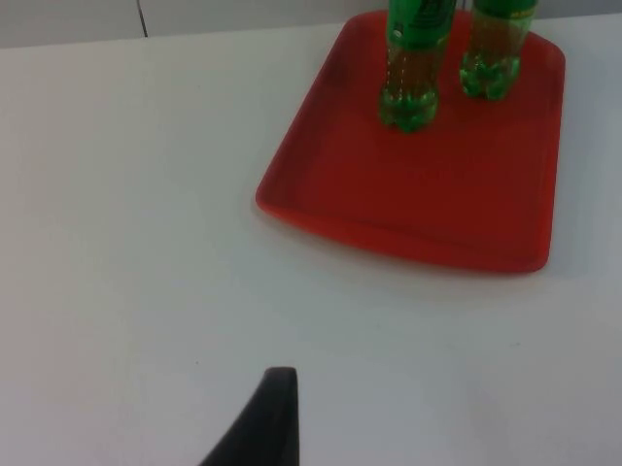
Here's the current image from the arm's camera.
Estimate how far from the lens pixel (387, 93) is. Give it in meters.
0.597 m
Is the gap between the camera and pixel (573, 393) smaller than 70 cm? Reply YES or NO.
YES
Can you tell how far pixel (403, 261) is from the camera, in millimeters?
505 mm
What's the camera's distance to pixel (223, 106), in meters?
0.640 m
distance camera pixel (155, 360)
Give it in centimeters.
44.4 cm
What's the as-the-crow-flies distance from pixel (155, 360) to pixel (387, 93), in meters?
0.340 m
